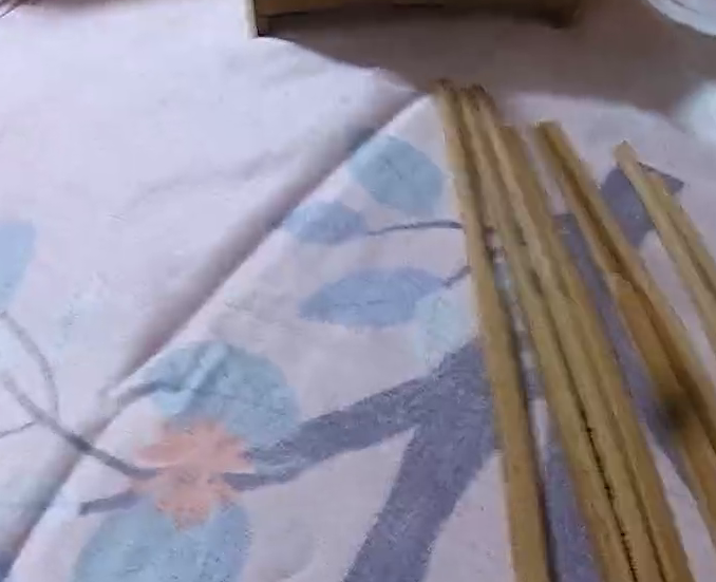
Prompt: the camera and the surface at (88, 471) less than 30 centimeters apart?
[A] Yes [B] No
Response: A

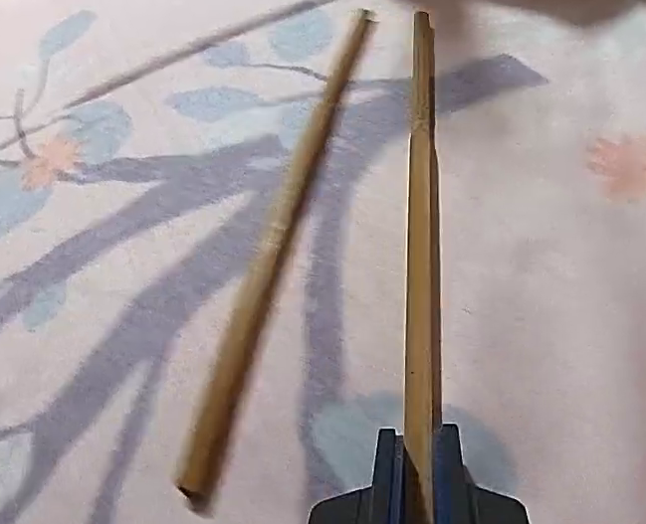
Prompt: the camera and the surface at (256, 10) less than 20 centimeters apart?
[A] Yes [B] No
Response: B

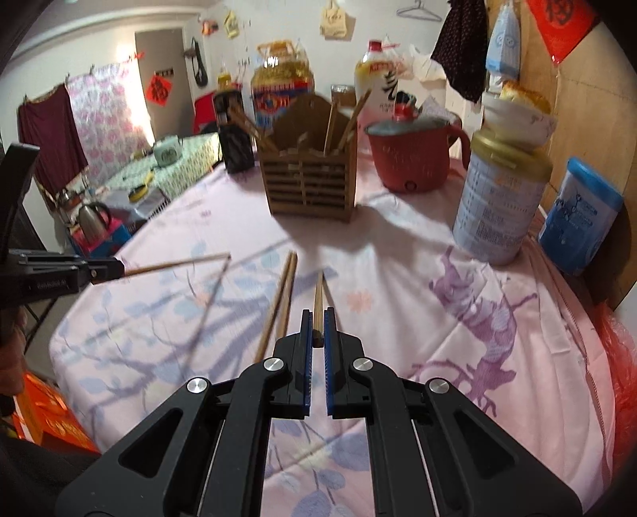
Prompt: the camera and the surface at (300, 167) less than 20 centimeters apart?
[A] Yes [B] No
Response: B

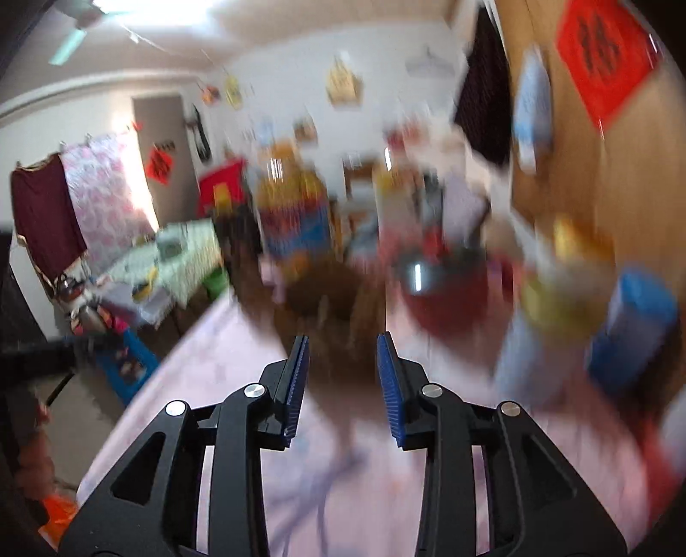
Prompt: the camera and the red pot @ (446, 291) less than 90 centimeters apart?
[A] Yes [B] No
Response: A

